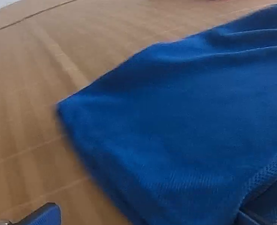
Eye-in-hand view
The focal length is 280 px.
### What depth does the camera see the point at (70, 220) at?
[a] 154 millimeters
[b] 230 millimeters
a

### What depth does the camera see the point at (135, 211) at?
[a] 147 millimeters
[b] 300 millimeters
a

### What depth does the camera see the point at (6, 9) at?
[a] 1129 millimeters
[b] 1821 millimeters
[c] 2937 millimeters
a

